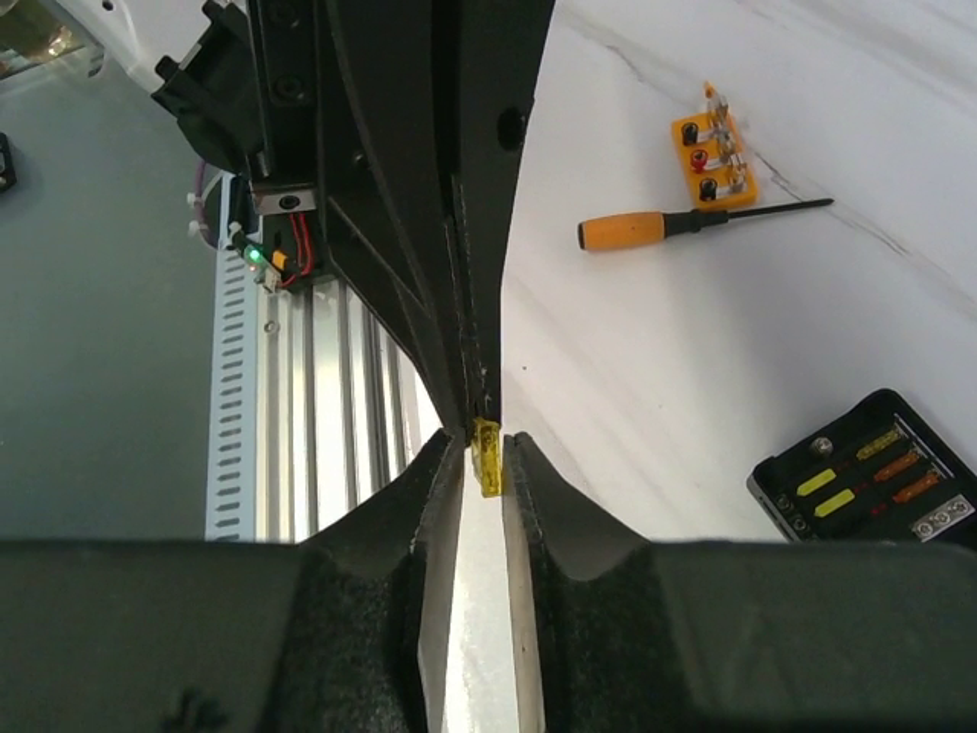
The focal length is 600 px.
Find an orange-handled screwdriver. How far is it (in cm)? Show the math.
Pixel: (626, 229)
Opposite edges: (580, 237), (832, 201)
Size in pixels = √((832 - 580)² + (237 - 201)²) = 255 px
Real size ≈ 15.9 cm
Distance = focal length × real size / size in pixels = 600 × 15.9 / 255 = 37.4 cm
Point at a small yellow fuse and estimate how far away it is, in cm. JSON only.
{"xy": [486, 451], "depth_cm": 15.5}
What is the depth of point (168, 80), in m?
0.353
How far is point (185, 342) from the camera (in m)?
0.485
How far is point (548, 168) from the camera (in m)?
0.444
